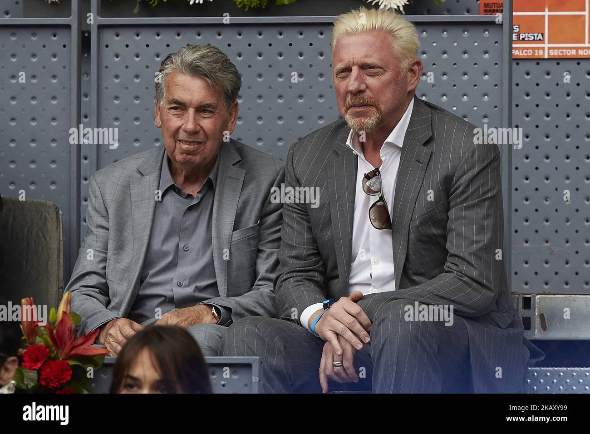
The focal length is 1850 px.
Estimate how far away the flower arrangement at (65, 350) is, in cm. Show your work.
Edges: (67, 291), (67, 393)
Physical size ≈ 19.6 cm
Apparent size = 393 - 291 = 102 px
Depth = focal length * physical size / apparent size = 1850 * 19.6 / 102 = 355.5 cm
